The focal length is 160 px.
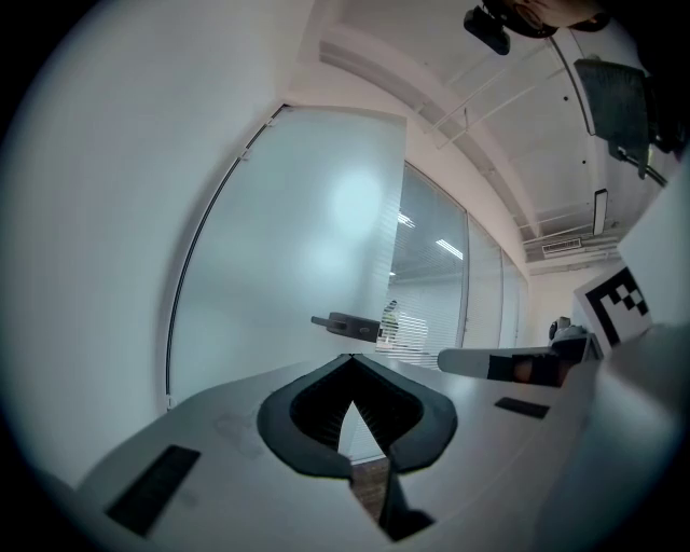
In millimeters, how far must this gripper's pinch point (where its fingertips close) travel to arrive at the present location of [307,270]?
515

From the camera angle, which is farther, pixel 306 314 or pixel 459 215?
pixel 459 215

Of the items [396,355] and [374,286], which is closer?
[374,286]

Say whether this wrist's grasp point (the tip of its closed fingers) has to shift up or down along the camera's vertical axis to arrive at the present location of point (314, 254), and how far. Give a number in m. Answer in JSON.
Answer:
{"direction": "up", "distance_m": 0.128}

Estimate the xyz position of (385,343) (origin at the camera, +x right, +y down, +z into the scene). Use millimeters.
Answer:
(228, 415, 922)

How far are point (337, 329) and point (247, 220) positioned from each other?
23.76 inches

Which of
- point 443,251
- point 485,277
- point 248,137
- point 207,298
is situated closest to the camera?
point 207,298

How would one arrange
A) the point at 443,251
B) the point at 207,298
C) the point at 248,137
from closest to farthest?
the point at 207,298, the point at 248,137, the point at 443,251

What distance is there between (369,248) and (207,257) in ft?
2.309

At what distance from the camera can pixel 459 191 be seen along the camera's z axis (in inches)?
57.94

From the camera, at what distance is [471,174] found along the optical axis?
1.726 meters

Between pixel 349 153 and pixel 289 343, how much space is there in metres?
0.915

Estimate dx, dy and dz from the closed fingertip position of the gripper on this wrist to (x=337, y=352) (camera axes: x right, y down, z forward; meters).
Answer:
(-0.043, 0.228, 0.446)

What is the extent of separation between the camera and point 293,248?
61.5 centimetres

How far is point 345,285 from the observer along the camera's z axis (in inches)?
22.72

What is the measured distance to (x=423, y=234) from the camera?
1.146 metres

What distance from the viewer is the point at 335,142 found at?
72.8 centimetres

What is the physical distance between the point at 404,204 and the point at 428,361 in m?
1.180

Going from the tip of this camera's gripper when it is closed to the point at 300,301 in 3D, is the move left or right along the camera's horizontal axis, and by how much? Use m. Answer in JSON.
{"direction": "left", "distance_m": 0.181}

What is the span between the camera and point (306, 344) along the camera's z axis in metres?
0.568

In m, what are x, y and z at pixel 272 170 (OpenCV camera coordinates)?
(-0.378, -0.522, 0.692)

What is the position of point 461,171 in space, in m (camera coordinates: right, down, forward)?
(1.436, -1.293, 1.591)

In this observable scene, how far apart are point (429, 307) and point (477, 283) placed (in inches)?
31.57

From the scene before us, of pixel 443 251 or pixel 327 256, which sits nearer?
pixel 327 256

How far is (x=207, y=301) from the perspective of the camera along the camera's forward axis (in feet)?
1.845

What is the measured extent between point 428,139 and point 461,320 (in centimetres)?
193.0

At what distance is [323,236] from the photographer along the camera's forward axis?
2.031ft
